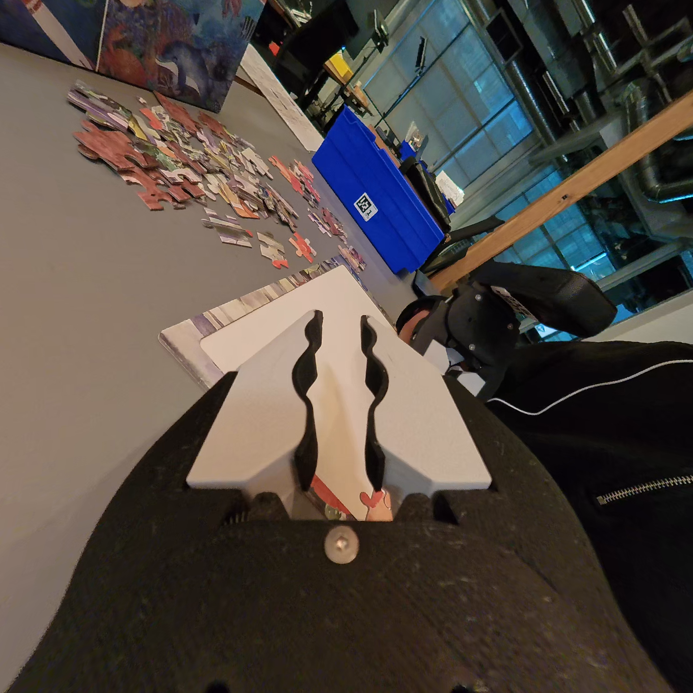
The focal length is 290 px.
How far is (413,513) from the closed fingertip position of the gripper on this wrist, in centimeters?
10.7

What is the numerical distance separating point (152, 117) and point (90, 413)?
0.854 ft

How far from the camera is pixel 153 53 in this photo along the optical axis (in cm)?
24.2

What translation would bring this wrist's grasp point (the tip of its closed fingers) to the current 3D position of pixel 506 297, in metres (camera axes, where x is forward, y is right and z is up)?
(0.081, 0.129, 0.025)

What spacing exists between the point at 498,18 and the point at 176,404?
6.343m

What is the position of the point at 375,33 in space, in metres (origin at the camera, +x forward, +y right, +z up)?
(2.878, 0.284, 3.103)

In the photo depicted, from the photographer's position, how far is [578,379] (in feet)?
1.052

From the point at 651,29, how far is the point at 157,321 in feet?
15.858

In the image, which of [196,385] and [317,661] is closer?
[317,661]

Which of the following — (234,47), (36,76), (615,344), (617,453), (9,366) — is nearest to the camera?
(9,366)

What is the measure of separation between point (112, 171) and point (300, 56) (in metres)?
2.330

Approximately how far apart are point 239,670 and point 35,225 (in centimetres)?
19.0

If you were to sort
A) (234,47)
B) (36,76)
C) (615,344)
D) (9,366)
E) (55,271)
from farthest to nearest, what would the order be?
(615,344), (234,47), (36,76), (55,271), (9,366)

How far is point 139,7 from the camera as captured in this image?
212 millimetres

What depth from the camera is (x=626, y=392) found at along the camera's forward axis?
280mm

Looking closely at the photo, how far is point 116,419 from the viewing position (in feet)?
0.393

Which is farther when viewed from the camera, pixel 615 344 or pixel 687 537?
pixel 615 344

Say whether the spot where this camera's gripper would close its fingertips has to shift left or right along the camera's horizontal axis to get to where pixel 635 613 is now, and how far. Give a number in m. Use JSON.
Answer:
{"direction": "right", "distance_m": 0.190}

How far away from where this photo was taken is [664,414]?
0.824ft

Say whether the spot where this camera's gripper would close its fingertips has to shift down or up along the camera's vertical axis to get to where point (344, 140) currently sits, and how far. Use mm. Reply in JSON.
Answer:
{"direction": "up", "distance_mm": 345}

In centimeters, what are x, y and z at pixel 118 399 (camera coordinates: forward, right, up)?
(12.4, -9.7, -2.3)

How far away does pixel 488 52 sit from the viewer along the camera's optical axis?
175.01 inches

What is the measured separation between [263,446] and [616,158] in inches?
127.11

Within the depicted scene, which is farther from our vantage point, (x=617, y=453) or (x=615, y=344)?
(x=615, y=344)

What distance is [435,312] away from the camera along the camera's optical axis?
241 millimetres

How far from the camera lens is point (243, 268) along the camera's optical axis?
9.17 inches

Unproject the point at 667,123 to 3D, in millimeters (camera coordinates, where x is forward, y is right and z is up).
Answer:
(2000, 2209, 1531)
